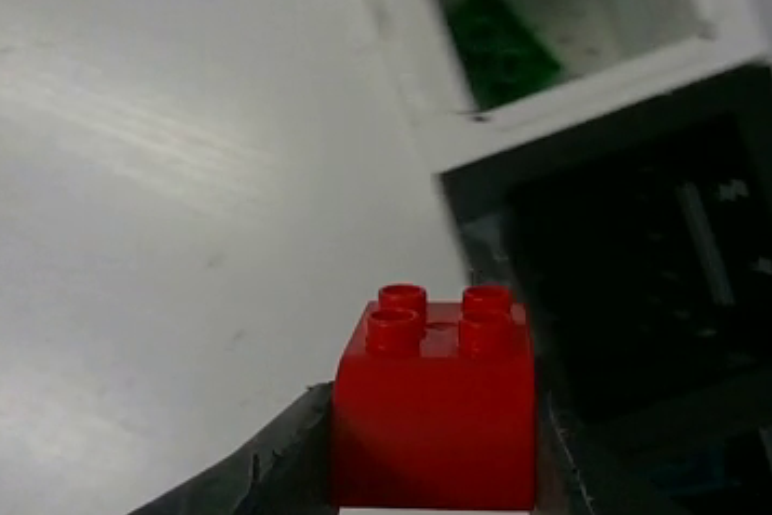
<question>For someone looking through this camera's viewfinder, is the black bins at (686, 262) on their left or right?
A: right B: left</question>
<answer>A: right</answer>
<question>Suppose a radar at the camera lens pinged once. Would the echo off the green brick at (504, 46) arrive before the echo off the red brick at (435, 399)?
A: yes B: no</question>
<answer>B: no</answer>
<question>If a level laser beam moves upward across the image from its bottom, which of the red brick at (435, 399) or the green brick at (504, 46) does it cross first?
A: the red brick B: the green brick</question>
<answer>A: the red brick</answer>
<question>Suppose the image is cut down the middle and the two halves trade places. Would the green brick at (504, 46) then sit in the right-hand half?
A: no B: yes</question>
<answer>A: no</answer>
